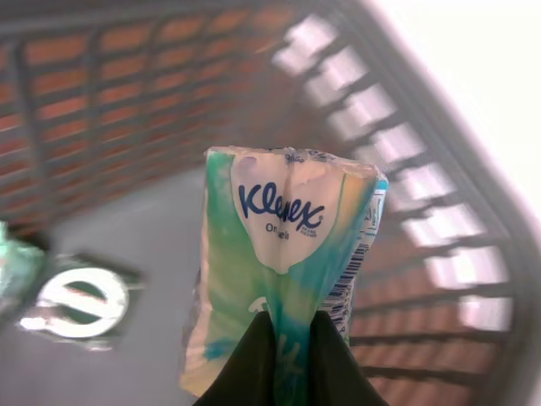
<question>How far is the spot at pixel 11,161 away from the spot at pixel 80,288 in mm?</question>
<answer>123</answer>
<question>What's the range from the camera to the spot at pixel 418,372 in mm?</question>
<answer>247</answer>
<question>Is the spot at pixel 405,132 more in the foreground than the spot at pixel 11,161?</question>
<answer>No</answer>
